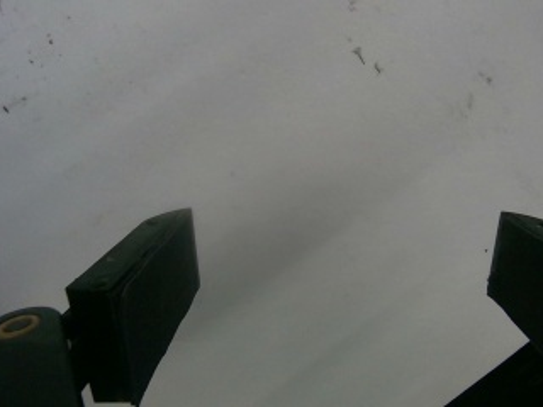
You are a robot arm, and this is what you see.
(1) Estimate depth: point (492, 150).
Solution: About 0.163 m from the camera.
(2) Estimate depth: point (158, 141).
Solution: About 0.158 m from the camera.
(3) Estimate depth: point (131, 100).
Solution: About 0.156 m from the camera.
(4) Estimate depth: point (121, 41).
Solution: About 0.154 m from the camera.
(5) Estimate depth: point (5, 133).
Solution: About 0.156 m from the camera.
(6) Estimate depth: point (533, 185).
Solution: About 0.165 m from the camera.
